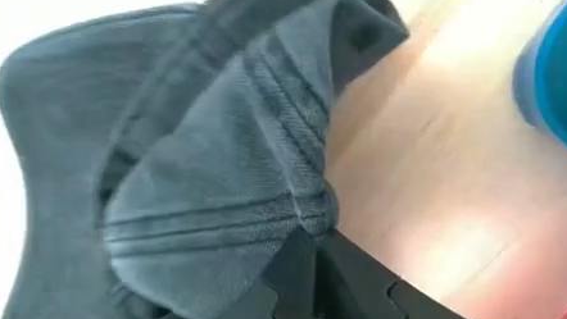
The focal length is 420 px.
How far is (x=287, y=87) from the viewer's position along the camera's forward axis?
122 mm

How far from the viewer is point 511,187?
0.15 meters

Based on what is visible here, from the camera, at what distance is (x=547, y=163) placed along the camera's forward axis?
0.476 feet

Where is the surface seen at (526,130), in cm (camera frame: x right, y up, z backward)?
(8.5, 1.0, -14.6)

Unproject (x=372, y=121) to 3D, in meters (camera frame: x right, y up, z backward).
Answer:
(0.034, 0.015, -0.160)

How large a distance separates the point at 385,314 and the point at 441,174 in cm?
10.4

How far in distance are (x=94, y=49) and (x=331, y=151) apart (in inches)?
3.89

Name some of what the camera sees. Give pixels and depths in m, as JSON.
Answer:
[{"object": "wood table", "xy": [431, 186], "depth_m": 0.157}, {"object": "dark grey hat", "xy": [186, 186], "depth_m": 0.134}]

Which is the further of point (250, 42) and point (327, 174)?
point (327, 174)

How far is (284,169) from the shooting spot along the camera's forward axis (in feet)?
0.40

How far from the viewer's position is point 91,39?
6.17 inches

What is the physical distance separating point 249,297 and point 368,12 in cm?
9.5

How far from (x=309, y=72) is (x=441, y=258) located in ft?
0.30

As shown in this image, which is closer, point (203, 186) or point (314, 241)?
point (314, 241)

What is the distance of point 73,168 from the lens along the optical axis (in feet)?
0.57

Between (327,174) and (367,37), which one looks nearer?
(367,37)

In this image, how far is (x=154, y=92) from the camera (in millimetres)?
153

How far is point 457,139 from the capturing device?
152mm
